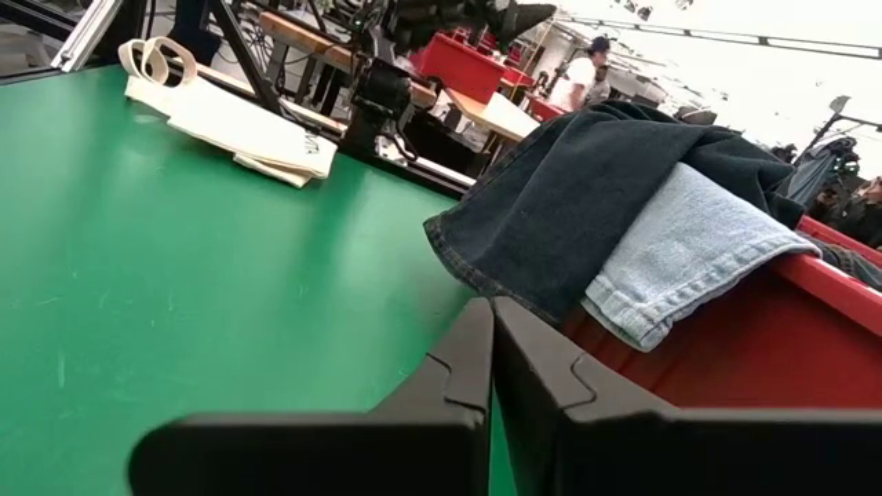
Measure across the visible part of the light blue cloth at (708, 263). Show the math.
Physical size ≈ 11.1 cm
Opposite edges: (647, 350), (750, 204)
Apparent size = sqrt((750 - 647)^2 + (350 - 204)^2) = 179 px
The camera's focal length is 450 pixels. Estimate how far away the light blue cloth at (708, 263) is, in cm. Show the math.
Depth = focal length * physical size / apparent size = 450 * 11.1 / 179 = 27.9 cm
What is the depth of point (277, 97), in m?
0.710
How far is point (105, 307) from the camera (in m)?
0.267
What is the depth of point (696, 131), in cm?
32.5
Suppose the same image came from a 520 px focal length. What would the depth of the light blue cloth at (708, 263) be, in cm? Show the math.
Depth = focal length * physical size / apparent size = 520 * 11.1 / 179 = 32.2 cm
